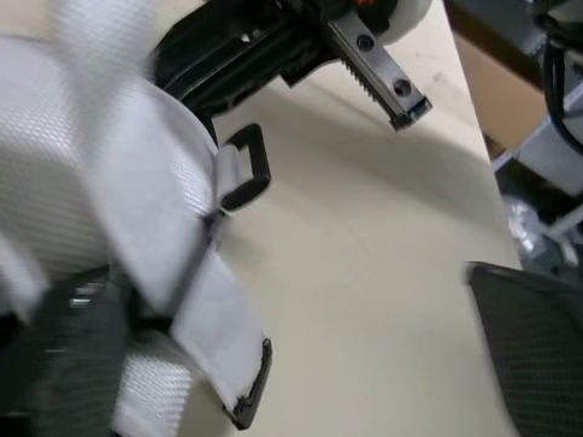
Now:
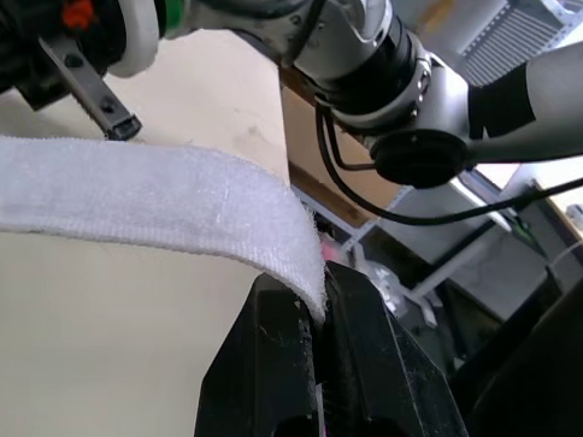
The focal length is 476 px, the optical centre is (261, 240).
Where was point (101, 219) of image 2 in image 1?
moved
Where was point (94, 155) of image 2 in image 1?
moved
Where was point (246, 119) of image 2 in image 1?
[427, 62]
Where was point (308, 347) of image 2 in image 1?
on the gripper
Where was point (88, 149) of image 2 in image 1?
moved
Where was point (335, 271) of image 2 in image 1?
on the gripper
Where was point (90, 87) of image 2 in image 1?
[383, 68]
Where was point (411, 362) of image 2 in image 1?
on the gripper
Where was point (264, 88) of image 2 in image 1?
[434, 22]
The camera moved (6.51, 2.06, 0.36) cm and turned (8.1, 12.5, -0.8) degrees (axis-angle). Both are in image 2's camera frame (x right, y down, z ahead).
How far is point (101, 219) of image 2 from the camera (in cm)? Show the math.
In image 1: it moved, so can't triangulate
Depth by eye ≈ 6.6 cm
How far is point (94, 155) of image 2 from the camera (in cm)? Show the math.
In image 1: it moved, so can't triangulate
Depth by eye ≈ 7.3 cm
